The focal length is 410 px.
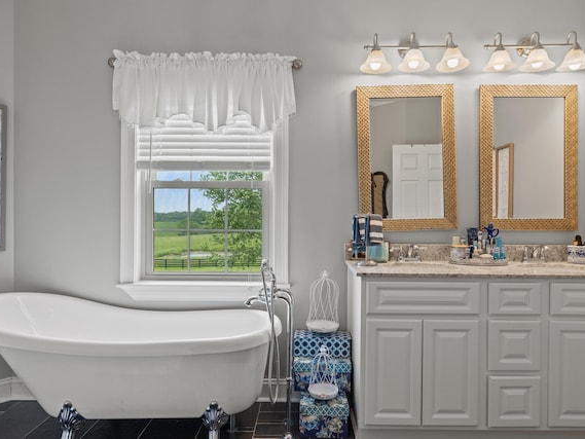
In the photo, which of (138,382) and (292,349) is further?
(292,349)

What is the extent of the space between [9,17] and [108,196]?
1.33 m

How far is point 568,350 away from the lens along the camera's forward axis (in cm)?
201

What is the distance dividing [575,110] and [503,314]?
1446 mm

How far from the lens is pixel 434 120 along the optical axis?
2.57 m

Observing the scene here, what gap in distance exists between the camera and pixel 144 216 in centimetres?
275

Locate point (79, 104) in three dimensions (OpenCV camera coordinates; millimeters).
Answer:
(-1388, -751, 2685)

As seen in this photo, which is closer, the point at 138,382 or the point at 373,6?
the point at 138,382

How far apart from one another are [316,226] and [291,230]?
0.53 feet

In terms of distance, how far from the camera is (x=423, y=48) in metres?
2.60

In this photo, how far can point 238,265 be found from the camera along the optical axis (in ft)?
9.19

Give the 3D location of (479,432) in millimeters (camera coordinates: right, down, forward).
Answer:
(962, 1094, 2076)

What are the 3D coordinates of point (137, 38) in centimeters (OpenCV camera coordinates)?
(-101, -117, 266)

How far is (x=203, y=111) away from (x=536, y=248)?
88.9 inches

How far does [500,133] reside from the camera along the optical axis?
255 cm

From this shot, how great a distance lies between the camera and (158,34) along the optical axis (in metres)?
2.65

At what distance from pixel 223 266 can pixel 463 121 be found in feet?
6.05

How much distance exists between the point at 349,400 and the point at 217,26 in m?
2.48

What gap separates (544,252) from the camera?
2.52m

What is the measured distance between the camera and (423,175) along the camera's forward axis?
2572mm

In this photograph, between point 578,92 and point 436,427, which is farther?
point 578,92
